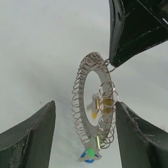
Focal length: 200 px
how far do I still have to push forward to be even with the blue key seen at 88,161
(in cm) 3.3 centimetres
Lateral offset, tool tip to the blue key seen at 88,161? (in cm) 0.6 centimetres right
